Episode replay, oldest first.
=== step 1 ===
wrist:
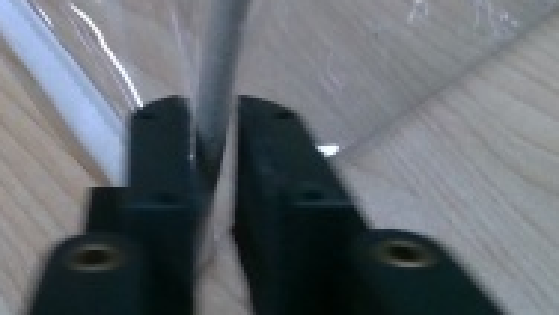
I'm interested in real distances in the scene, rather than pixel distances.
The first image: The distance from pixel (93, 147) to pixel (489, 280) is 9.1 centimetres.
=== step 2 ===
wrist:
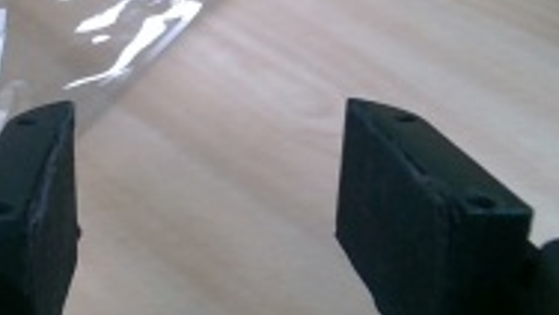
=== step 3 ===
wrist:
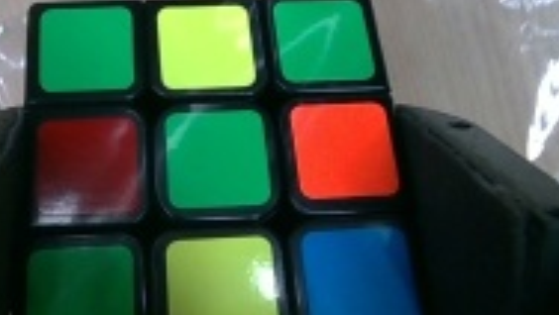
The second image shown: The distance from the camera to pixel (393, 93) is 19.4 centimetres.
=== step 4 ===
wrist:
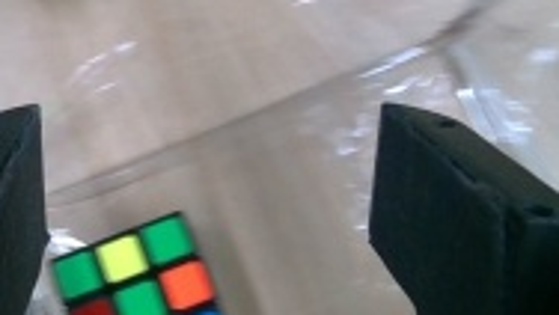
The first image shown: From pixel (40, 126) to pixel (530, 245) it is 11.4 centimetres.
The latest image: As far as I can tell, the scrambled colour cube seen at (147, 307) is 24.1 centimetres from the camera.
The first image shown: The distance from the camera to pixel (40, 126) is 15.2 centimetres.
